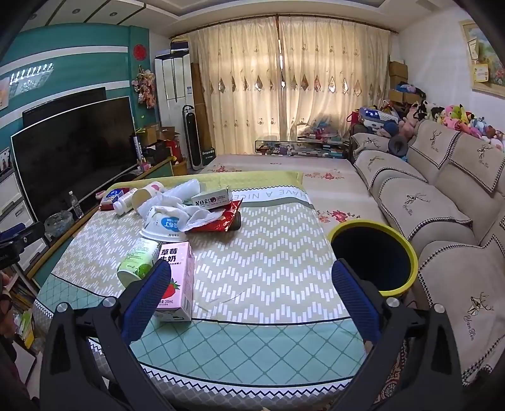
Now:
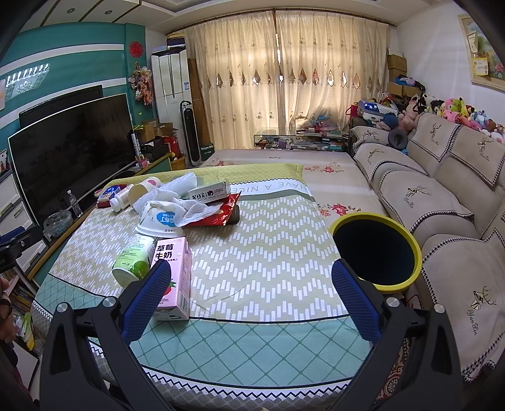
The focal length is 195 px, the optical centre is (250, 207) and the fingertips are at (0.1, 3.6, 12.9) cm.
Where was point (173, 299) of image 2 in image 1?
[176, 301]
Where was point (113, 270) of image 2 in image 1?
[118, 272]
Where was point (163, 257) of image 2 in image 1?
[167, 260]
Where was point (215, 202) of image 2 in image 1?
[217, 208]
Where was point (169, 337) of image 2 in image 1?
[171, 338]
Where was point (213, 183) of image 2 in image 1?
[216, 190]
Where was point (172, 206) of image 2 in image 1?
[176, 211]
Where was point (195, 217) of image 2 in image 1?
[198, 223]
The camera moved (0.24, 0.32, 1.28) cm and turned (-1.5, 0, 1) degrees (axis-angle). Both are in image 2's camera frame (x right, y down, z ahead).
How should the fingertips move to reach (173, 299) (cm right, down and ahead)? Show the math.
Match in image 1: (176, 301)
Lens distortion: too large to triangulate
Depth ≈ 18.5 cm
Right of the camera ≈ -8.6 cm
Down from the camera ≈ 10.2 cm
Offset = (right, down, depth) - fingertips = (-8.6, 10.2, 18.5) - (0.1, 3.6, 12.9) = (-8.7, 6.6, 5.6) cm
Would closing now pinch that exact spot? no
